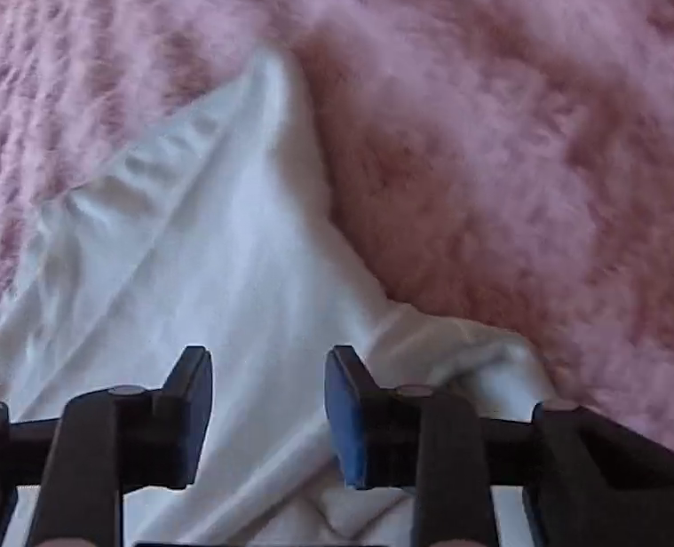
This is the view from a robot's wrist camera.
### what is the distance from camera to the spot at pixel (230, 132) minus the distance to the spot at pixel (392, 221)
0.090 meters behind.

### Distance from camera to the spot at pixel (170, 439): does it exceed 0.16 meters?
no

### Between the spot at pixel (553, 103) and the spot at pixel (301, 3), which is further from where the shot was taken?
The farther one is the spot at pixel (301, 3).

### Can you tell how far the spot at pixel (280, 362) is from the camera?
0.211 meters, roughly.

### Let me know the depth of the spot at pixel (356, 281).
Depth: 0.205 meters.

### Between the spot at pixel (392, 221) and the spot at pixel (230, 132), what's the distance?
It comes to 0.125 meters.

